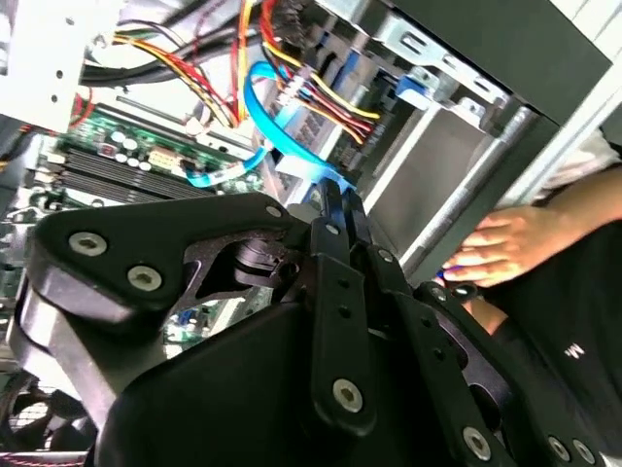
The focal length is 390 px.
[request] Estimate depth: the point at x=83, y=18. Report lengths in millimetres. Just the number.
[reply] 135
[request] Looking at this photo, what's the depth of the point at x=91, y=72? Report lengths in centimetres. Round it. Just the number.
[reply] 23
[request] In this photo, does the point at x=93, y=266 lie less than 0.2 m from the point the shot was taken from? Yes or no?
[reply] Yes.
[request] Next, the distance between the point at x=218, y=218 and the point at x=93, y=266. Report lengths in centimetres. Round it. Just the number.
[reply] 3
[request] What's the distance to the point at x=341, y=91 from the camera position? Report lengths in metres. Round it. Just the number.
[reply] 0.21
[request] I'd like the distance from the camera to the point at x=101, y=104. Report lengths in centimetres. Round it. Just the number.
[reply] 29
